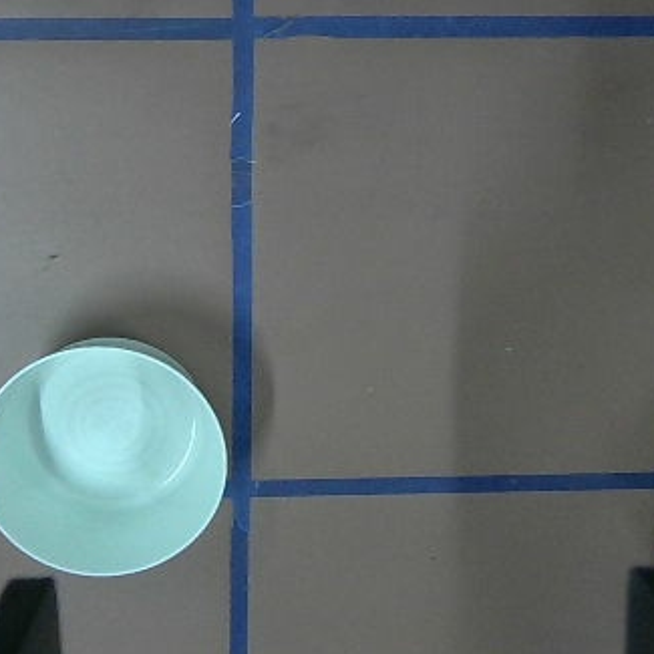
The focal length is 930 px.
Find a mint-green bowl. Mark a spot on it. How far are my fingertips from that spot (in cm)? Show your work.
Where the fingertips would meet: pixel (338, 599), depth ≈ 16.0 cm
Mint-green bowl: pixel (99, 455), depth ≈ 48.6 cm
Forward = object depth − fingertip depth = 48.6 − 16.0 = 32.6 cm
Right of the fingertips ≈ -10.3 cm
Down from the fingertips ≈ 4.8 cm
Total distance = √(forward² + right² + down²) = √(32.6² + (-10.3)² + 4.8²) = 34.5 cm
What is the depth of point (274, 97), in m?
0.442
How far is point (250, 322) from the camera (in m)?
0.472
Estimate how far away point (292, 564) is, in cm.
50.9
